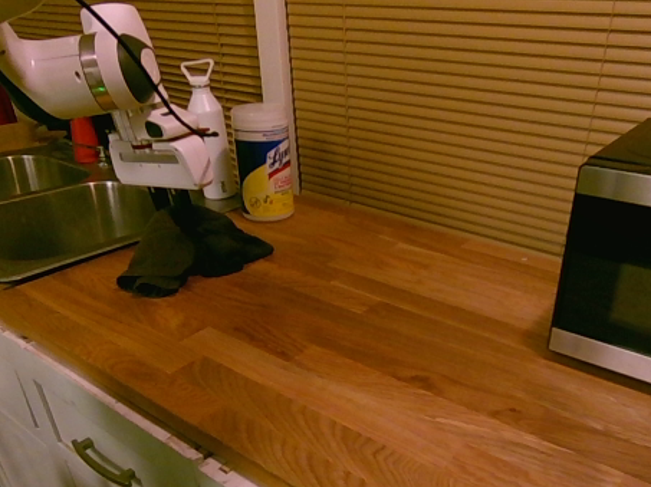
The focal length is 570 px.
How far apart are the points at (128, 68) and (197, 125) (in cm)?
14.0
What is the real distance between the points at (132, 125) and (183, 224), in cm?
16.6
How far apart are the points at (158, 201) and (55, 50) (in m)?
0.268
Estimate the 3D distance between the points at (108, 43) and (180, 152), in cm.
16.1
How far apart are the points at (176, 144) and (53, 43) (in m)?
0.181
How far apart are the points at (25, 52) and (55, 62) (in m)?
0.032
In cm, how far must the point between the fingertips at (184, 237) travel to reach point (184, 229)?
3.3
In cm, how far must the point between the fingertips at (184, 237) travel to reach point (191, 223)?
3.4
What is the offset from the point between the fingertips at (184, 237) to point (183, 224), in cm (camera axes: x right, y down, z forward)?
0.9, -1.6, -3.4
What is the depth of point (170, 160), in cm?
85.1
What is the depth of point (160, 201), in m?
0.923
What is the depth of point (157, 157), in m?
0.864
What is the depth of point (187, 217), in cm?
92.4
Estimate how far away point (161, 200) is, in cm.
91.9
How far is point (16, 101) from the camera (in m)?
0.702
